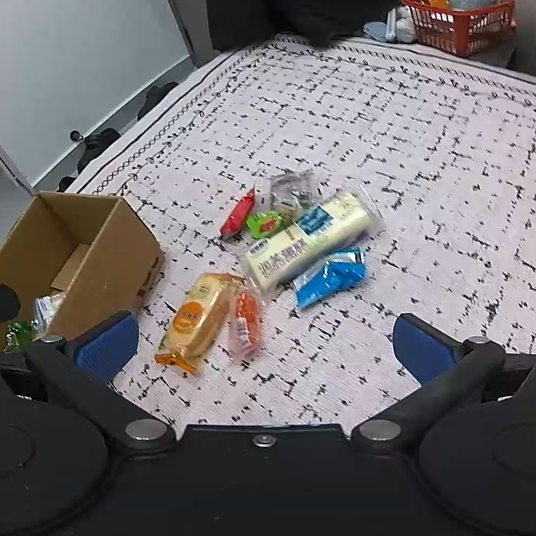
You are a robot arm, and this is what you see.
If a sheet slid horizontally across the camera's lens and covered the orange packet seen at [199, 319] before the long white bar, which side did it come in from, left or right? left
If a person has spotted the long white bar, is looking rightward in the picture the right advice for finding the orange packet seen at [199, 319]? no
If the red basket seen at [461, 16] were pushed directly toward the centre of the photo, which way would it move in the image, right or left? left
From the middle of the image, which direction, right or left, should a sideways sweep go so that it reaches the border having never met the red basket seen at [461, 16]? left
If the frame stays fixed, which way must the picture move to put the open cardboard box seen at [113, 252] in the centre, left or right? right
